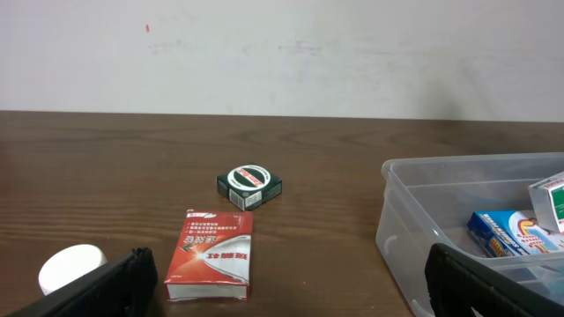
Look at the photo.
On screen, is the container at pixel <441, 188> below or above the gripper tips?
Above.
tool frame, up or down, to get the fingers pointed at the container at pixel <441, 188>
Down.
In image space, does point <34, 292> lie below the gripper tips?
Yes.
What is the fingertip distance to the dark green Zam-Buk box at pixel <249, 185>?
~10.7 inches.
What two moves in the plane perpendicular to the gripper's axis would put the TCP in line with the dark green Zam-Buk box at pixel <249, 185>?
Left 1.7 inches; down 4.6 inches.
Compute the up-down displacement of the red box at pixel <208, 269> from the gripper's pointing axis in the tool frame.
Down 4.9 inches.
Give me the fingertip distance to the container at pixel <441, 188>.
~11.1 inches.
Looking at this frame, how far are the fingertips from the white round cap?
~5.5 inches.
